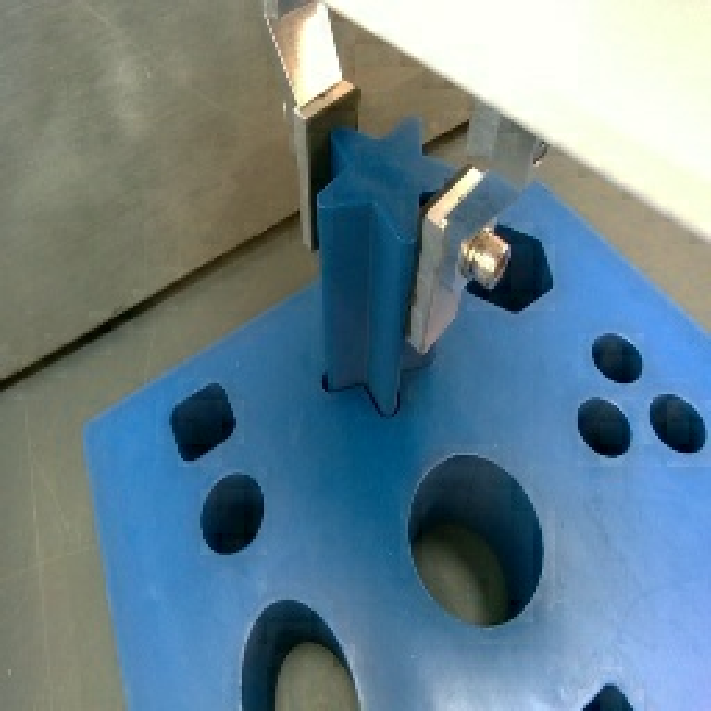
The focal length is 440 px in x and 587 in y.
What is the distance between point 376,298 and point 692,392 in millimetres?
127

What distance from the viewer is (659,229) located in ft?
0.90

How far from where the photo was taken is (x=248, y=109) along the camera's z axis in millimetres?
272

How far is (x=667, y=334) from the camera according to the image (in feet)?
0.57

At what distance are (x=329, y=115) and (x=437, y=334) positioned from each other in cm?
5.9

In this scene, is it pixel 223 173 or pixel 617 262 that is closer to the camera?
pixel 617 262

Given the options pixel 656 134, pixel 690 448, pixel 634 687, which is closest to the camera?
pixel 656 134

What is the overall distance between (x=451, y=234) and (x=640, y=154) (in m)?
0.05

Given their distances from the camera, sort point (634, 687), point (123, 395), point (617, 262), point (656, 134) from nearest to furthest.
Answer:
point (656, 134), point (634, 687), point (617, 262), point (123, 395)

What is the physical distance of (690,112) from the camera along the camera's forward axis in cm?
6.0

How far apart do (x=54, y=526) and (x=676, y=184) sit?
25.4cm

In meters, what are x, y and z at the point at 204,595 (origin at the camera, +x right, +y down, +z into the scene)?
(-0.047, 0.058, 0.141)

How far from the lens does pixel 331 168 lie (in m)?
0.14

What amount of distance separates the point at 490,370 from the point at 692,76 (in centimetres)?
11.8

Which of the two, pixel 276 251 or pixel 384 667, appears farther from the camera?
pixel 276 251

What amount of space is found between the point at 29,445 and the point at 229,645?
17.0 cm

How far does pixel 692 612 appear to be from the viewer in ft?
0.42

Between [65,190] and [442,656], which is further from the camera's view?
[65,190]

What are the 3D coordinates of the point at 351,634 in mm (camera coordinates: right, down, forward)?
(1, 64, 133)

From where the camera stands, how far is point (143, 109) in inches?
9.97

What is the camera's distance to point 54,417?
0.785ft

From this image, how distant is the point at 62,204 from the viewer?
0.25 metres

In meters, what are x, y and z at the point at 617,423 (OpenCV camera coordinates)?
(0.103, 0.019, 0.165)
